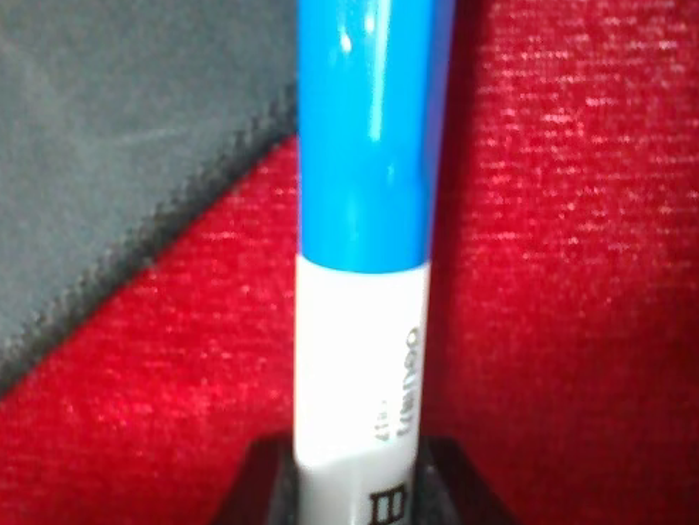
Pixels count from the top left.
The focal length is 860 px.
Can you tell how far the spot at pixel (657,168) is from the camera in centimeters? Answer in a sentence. The range from the camera to the spot at pixel (657,168) is 10.9 centimeters.
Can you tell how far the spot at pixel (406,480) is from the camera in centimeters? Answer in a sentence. The range from the camera to the spot at pixel (406,480) is 10.2 centimeters.
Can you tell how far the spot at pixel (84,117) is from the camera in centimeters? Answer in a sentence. The range from the camera to the spot at pixel (84,117) is 9.9 centimeters.
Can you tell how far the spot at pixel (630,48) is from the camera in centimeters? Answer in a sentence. The range from the camera to the spot at pixel (630,48) is 10.5 centimeters.
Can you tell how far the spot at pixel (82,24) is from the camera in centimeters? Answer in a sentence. The range from the camera to the spot at pixel (82,24) is 9.6 centimeters.
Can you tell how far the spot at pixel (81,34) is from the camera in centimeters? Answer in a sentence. The range from the camera to the spot at pixel (81,34) is 9.6 centimeters.
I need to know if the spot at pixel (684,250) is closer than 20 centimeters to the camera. Yes.
